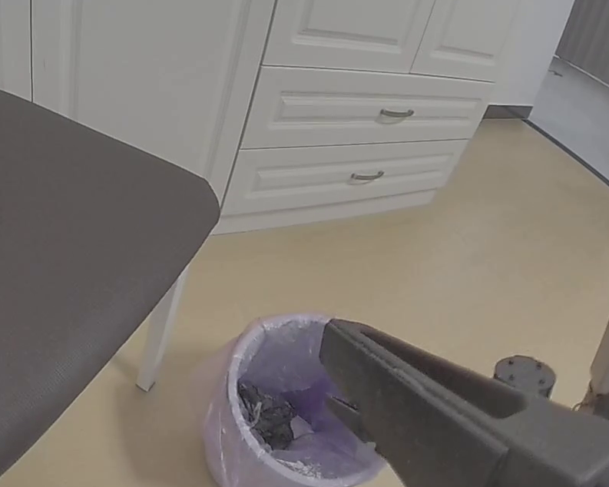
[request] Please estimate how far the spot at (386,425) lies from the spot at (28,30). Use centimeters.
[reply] 61
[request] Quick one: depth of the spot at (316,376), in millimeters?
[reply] 607
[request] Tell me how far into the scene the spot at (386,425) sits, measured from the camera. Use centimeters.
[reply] 9
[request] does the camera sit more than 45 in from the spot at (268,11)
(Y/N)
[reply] N
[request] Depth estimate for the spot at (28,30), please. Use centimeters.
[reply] 41
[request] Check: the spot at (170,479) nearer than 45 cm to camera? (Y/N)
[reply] N
